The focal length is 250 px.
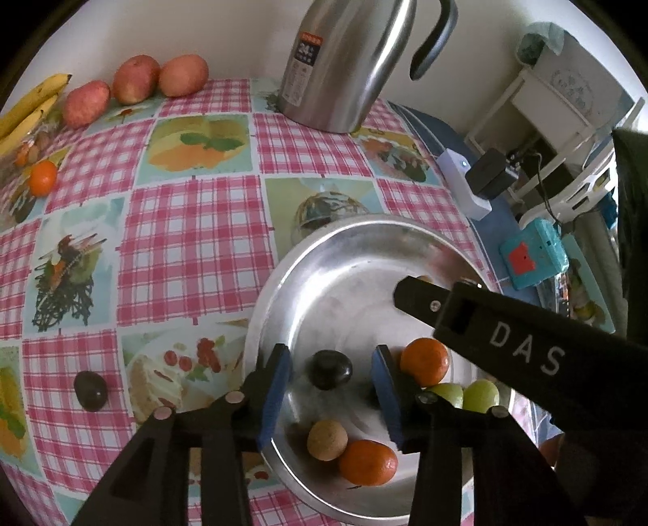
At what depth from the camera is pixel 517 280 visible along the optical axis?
0.277 meters

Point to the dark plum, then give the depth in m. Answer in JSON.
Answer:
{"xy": [330, 368], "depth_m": 0.147}

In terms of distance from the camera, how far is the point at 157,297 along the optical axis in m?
0.141

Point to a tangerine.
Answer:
(43,178)

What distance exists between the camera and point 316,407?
0.492 ft

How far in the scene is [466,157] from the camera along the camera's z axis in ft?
1.325

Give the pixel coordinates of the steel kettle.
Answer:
(344,60)

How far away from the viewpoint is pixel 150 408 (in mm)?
114

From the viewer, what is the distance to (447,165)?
31.4 centimetres

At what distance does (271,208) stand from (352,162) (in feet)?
0.390

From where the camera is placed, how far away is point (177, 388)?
0.126 m

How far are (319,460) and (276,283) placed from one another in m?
0.115

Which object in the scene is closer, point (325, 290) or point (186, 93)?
point (325, 290)

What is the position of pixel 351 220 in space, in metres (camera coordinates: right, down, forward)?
(0.017, -0.046, 0.175)

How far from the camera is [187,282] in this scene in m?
0.153

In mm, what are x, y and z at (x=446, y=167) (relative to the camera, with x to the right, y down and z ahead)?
(178, -178, 318)

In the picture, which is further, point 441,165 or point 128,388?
point 441,165

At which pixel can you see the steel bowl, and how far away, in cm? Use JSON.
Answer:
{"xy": [283, 283], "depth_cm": 14.2}

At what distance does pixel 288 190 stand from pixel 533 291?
15.51 inches

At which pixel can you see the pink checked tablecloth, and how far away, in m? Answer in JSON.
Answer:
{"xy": [190, 234], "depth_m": 0.165}

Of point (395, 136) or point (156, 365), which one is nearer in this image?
point (156, 365)

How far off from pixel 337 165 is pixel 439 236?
0.128 meters
